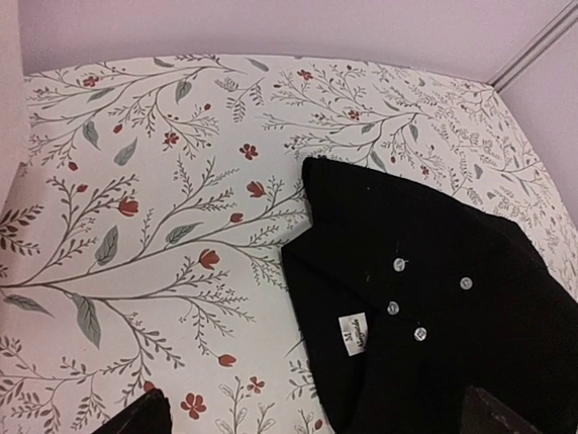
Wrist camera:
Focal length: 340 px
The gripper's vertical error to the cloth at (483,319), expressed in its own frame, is 104 mm down.
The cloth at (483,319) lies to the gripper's right.
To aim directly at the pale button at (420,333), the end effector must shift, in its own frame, down.
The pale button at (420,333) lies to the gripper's right.
